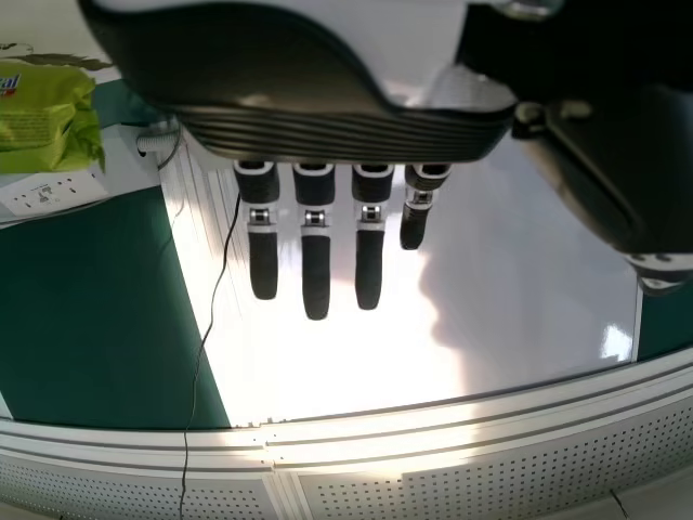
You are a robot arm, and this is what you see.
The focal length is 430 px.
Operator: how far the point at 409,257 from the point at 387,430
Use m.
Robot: 0.283
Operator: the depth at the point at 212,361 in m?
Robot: 0.615
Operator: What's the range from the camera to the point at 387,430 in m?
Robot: 0.628
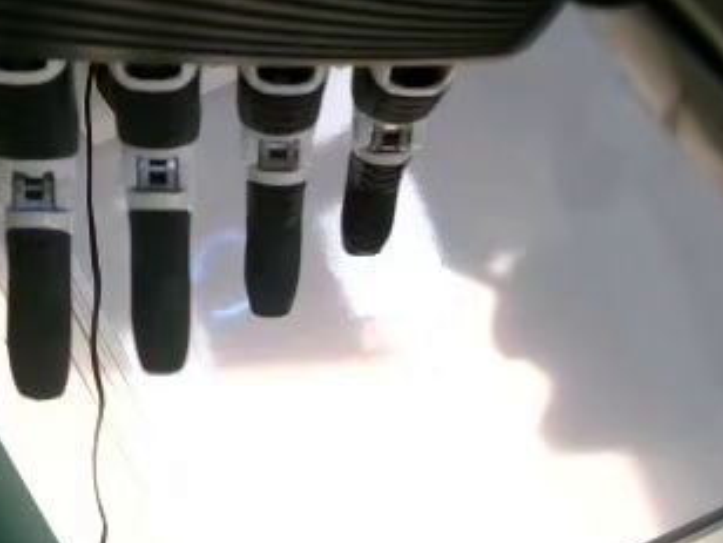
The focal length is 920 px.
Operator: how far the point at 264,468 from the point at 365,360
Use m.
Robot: 0.097
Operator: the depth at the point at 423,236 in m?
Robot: 0.554
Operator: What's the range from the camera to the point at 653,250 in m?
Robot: 0.572
